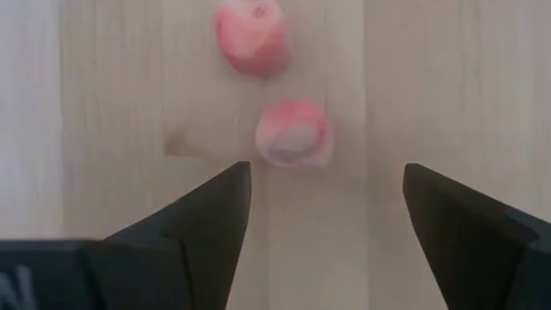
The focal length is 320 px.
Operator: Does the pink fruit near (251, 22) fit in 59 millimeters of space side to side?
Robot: yes
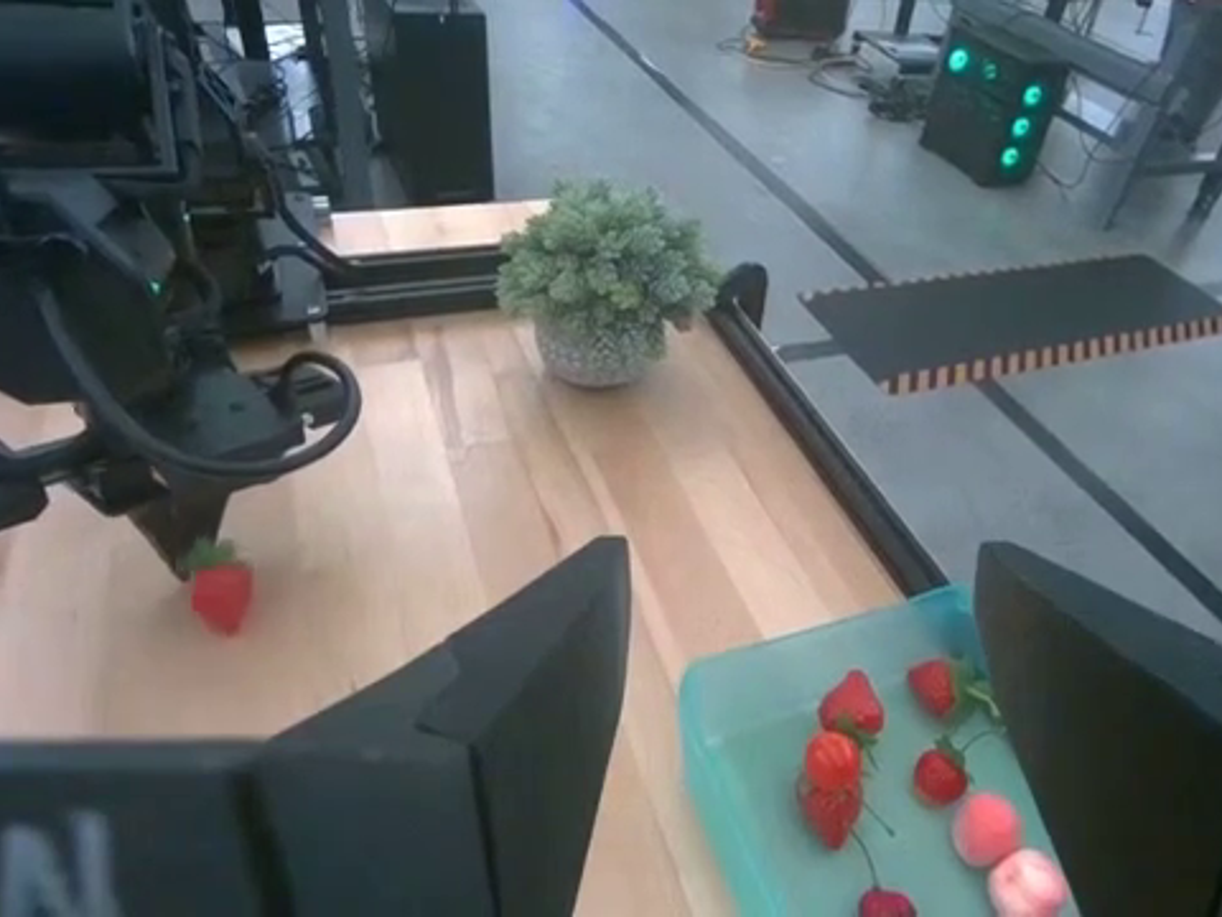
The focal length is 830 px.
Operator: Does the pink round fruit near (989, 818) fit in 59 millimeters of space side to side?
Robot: yes
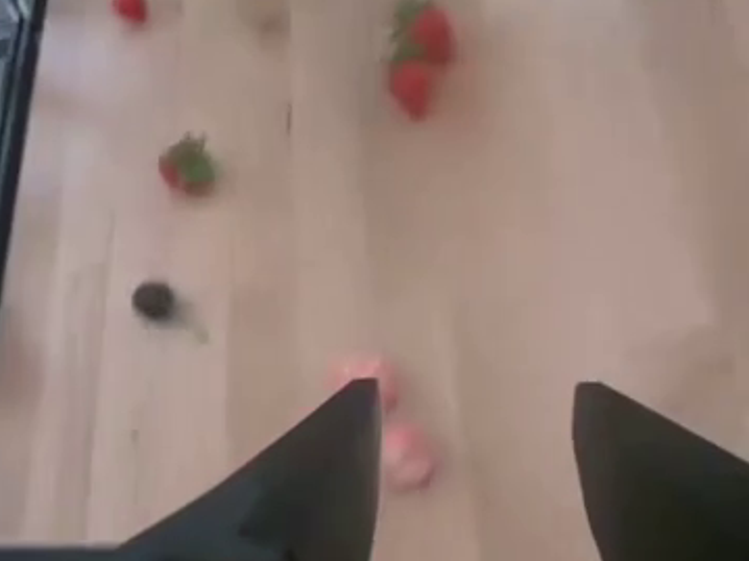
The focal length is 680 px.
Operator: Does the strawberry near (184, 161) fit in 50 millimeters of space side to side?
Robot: yes
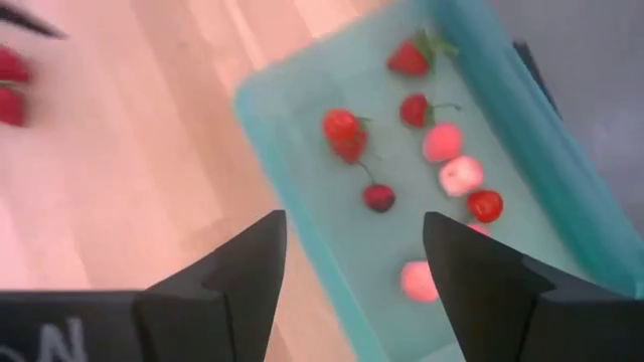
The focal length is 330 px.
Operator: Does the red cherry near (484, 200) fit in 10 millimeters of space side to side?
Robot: no
